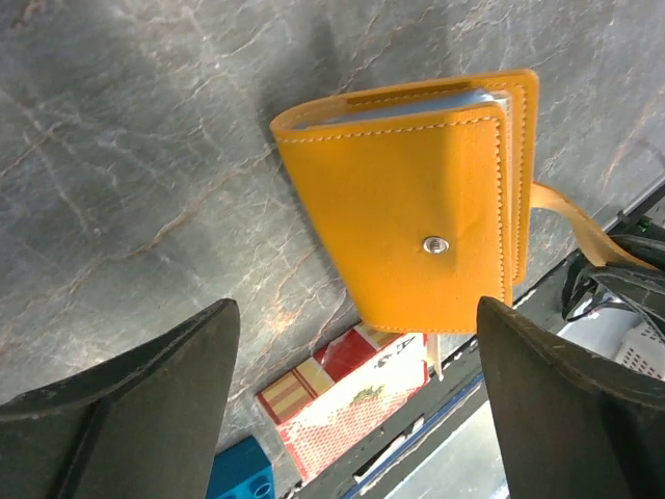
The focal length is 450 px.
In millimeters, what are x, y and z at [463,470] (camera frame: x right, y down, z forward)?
(147, 247, 490)

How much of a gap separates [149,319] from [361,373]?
0.104 metres

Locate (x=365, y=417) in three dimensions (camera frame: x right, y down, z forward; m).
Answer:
(0.018, 0.090, 0.241)

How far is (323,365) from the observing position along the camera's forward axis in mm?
213

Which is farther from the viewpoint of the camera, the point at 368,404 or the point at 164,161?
the point at 368,404

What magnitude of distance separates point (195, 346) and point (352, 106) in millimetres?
83

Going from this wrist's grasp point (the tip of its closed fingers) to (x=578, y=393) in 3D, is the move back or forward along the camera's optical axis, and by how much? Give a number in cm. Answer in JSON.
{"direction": "back", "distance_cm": 7.3}

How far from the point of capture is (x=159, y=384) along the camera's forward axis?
91 millimetres

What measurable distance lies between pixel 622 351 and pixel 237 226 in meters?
0.800

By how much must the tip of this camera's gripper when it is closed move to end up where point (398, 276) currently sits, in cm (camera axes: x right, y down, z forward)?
(1.7, -0.9, 2.2)

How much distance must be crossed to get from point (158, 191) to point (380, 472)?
0.297m

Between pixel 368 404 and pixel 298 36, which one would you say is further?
pixel 368 404

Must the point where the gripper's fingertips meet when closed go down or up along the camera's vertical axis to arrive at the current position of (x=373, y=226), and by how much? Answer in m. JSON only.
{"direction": "up", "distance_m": 0.027}

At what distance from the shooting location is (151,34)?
0.114 meters

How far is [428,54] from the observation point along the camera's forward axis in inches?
6.73

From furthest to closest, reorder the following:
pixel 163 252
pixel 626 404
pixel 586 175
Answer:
pixel 586 175 > pixel 163 252 > pixel 626 404

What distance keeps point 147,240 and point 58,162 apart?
33 mm

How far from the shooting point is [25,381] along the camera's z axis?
0.140 meters

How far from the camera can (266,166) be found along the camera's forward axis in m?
0.153

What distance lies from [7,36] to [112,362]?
72mm

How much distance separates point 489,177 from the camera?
131mm

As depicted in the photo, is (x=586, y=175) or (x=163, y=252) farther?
(x=586, y=175)

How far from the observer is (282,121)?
5.55 inches

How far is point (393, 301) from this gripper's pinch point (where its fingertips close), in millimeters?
38

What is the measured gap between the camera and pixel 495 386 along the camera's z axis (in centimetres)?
12.5

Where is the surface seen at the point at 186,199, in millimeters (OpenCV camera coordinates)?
(-45, -16, 142)

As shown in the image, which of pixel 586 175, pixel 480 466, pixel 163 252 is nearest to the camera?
pixel 163 252
